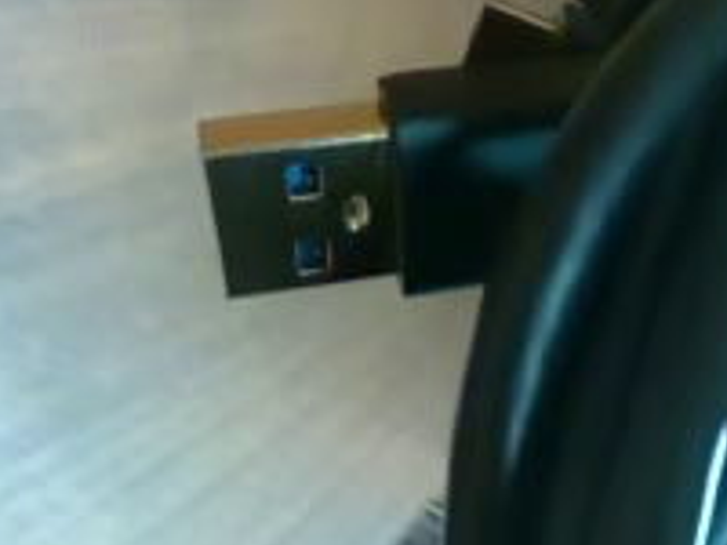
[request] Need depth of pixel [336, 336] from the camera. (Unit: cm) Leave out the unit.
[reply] 54.4
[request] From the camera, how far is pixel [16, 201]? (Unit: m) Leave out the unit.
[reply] 0.293
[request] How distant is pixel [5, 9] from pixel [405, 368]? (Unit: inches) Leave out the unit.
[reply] 17.2
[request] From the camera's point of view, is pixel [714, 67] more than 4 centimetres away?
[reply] Yes.
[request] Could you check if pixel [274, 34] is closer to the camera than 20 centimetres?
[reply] No.
